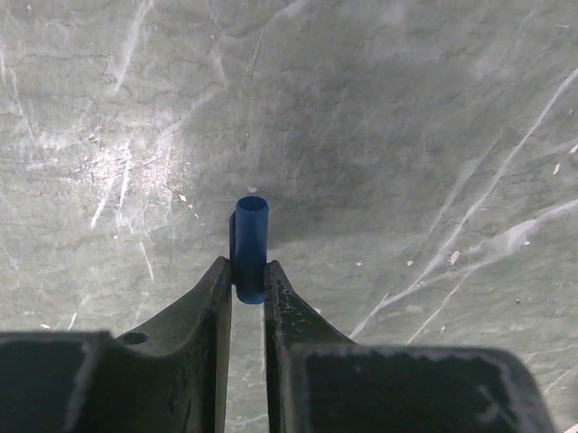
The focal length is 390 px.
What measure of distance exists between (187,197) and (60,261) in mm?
63

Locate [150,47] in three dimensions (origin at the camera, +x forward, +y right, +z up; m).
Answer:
(0.120, -0.044, 0.053)

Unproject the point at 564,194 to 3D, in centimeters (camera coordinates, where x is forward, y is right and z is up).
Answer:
(16.5, 11.3, 0.9)

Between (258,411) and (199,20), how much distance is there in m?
0.11

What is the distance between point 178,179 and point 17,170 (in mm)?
58

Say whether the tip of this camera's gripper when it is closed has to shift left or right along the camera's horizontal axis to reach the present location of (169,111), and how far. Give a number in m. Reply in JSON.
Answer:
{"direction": "left", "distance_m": 0.026}

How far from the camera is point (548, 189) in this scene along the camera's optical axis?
163 mm

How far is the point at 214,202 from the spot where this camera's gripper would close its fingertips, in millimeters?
28

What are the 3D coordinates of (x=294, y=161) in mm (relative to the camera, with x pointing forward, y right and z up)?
(145, 2, 20)

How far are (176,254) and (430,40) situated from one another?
4.84 inches

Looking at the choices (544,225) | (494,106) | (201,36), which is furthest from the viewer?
(544,225)

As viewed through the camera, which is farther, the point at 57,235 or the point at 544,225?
the point at 544,225

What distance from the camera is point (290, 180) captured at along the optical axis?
0.490 feet

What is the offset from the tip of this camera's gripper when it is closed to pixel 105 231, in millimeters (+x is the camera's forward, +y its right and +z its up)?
(4, -59, 12)

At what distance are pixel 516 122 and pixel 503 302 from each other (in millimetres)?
93

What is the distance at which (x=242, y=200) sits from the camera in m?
0.14

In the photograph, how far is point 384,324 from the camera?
7.69 inches

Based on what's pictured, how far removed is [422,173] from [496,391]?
12.8cm

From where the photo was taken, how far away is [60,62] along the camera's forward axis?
11.9 centimetres

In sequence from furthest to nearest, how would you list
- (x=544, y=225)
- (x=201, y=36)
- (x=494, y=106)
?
(x=544, y=225)
(x=494, y=106)
(x=201, y=36)

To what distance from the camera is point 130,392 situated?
0.03 m

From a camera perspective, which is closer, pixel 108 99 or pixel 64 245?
pixel 108 99

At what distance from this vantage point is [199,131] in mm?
136

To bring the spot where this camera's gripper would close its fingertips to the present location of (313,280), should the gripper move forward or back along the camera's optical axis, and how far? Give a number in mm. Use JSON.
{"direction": "forward", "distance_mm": 28}

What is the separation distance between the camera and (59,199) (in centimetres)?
14.4

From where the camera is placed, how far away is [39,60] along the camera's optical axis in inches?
4.66
